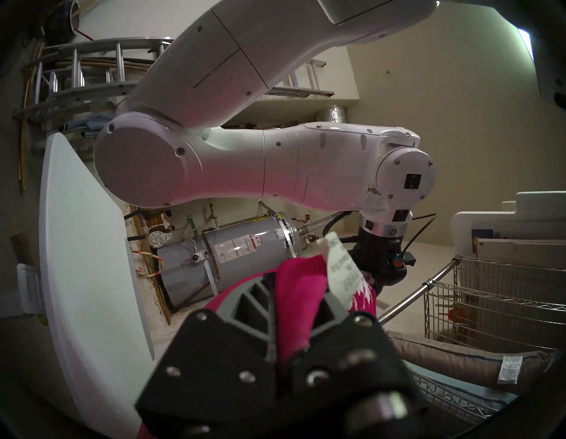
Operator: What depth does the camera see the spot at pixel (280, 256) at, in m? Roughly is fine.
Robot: About 2.30 meters.
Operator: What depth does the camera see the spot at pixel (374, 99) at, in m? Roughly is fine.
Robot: About 2.22 meters.
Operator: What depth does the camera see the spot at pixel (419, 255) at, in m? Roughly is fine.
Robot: About 1.95 meters.
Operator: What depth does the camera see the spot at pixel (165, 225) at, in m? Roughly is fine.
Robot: About 1.90 meters.
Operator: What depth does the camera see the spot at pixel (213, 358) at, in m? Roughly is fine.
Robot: About 0.06 meters.
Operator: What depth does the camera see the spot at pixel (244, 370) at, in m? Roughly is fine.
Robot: About 0.06 meters.
